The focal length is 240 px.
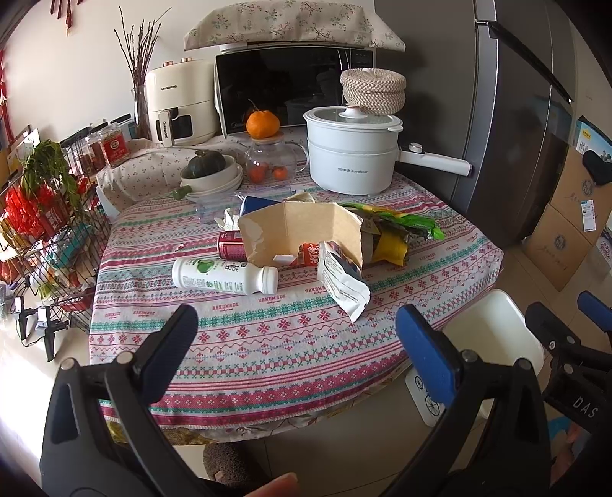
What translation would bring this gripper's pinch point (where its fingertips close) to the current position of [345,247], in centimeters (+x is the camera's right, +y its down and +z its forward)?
(6.0, -2.7, 15.2)

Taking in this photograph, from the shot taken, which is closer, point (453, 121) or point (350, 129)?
point (350, 129)

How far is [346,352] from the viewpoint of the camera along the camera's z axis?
0.840 feet

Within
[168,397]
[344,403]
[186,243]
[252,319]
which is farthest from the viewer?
[186,243]

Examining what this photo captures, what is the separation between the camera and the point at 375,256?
1.094 ft

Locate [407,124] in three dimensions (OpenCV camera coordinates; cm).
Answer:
(37.1, -38.9, 64.8)

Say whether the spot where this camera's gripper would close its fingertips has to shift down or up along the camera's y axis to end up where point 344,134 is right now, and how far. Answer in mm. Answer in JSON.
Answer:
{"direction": "up", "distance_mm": 208}

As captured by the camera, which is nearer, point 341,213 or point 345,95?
point 341,213

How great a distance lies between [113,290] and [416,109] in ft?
2.955

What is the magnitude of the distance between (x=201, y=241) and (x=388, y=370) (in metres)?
0.373

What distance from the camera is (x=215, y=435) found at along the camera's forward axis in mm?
189

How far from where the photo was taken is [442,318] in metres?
0.273

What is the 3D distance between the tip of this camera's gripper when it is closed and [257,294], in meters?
0.207

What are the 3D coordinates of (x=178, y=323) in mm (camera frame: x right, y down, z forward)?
(-50, 35, 86)

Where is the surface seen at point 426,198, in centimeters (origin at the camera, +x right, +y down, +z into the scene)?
(30.6, -9.9, 48.7)

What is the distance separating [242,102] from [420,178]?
1.850ft

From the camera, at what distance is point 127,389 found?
4.7cm

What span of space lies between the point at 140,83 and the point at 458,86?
2.884ft

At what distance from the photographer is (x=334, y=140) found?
36.3 centimetres

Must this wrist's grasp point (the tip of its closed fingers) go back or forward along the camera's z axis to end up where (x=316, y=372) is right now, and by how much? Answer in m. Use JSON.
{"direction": "forward", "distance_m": 0.107}

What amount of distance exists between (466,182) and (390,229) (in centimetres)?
34.6

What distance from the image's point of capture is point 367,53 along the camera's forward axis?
0.441 m

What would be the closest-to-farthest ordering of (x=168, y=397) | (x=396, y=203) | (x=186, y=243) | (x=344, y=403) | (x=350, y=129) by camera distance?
(x=168, y=397) → (x=344, y=403) → (x=350, y=129) → (x=186, y=243) → (x=396, y=203)

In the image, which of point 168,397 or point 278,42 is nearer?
point 168,397

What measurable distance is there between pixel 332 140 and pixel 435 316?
12.57 inches

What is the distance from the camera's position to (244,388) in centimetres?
22.1

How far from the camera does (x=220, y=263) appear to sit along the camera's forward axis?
300 mm
